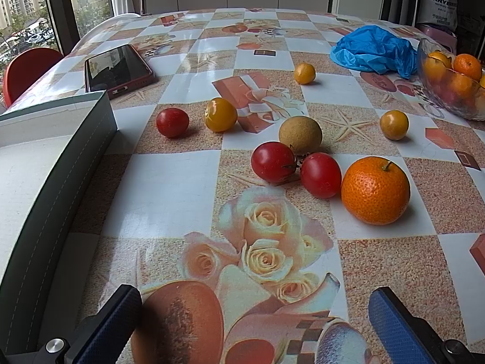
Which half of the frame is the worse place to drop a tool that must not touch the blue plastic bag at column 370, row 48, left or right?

right

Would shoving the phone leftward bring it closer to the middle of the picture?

no

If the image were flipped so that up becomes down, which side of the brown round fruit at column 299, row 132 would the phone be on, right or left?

left

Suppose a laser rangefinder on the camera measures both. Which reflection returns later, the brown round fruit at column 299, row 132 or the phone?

the phone

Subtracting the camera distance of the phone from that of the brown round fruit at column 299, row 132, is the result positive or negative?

negative

